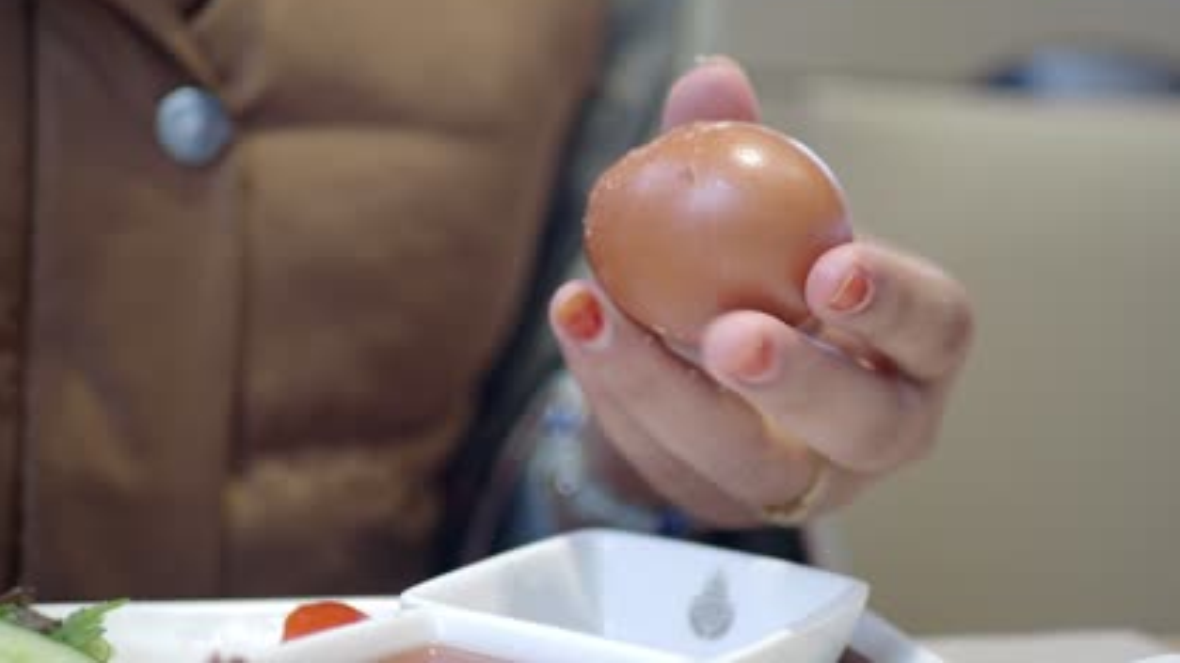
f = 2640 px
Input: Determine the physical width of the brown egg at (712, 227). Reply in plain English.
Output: To grasp the brown egg at (712, 227), the gripper must open about 3.8 centimetres.
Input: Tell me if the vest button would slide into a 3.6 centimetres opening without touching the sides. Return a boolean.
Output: True
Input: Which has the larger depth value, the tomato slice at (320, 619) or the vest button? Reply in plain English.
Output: Seen from the camera, of the tomato slice at (320, 619) and the vest button the further one is the vest button.
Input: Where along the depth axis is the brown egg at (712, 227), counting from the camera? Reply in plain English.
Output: The z-distance from the camera to the brown egg at (712, 227) is 53.0 centimetres.
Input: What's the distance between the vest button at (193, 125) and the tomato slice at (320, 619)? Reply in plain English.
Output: A string stretched from the vest button at (193, 125) to the tomato slice at (320, 619) would measure 24.2 centimetres.
